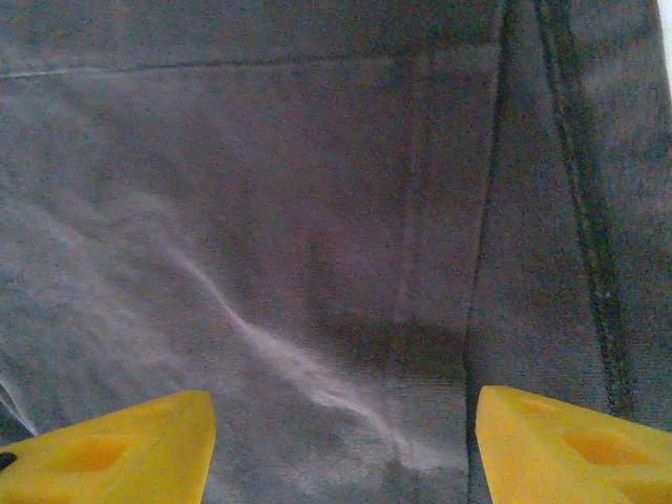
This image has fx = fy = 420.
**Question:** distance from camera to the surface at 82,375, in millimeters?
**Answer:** 231mm.

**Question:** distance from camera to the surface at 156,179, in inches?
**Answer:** 7in.

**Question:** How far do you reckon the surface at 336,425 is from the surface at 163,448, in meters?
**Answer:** 0.10m.

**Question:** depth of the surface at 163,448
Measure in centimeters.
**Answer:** 7cm.

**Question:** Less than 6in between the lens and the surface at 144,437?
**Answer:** Yes.

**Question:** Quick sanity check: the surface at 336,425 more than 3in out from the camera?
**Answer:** Yes.

